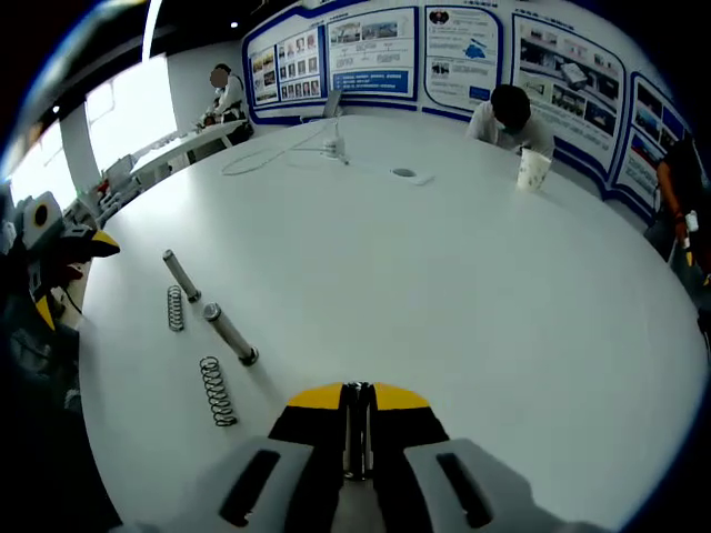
Prompt: Tell me the distance between the camera and pixel [217, 210]. Report lengths in mm.
Response: ~316 millimeters.

Prompt: I'm wondering how far pixel [286, 82] is from pixel [519, 335]. Report lengths in mm.
Response: ~3933 millimeters.

Prompt: What's the depth of pixel [286, 82] in this frame? Report lengths in mm.
Response: ~2488 millimeters.

Prompt: Which one is deeper in the image, pixel [361, 313] or pixel [453, 88]?
Response: Pixel [453, 88].

Prompt: Which one is less deep in the scene, pixel [444, 233] or pixel [212, 138]?
Response: Pixel [444, 233].

Prompt: I want to know how far pixel [212, 138] is from pixel [453, 88]. Report lengths in mm.
Response: ~2162 millimeters.

Prompt: How far off is pixel [361, 313] from pixel [217, 210]? Report lengths in mm.
Response: ~298 millimeters.

